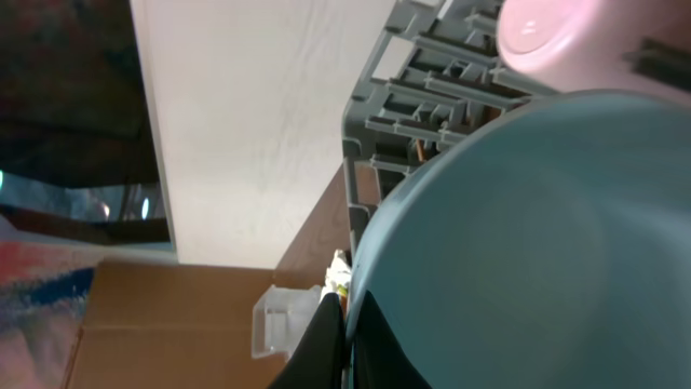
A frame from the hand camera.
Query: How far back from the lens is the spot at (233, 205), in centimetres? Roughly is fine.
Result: Depth: 90 centimetres.
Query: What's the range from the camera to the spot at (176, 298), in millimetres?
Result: Close to 1230 millimetres.
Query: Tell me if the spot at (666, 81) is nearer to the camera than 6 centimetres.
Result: no
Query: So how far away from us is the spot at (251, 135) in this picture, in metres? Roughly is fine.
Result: Maybe 0.65 metres.
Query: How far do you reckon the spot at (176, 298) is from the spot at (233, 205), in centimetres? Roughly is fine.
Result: Roughly 56 centimetres in a straight line.
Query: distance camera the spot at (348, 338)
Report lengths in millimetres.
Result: 73 millimetres.
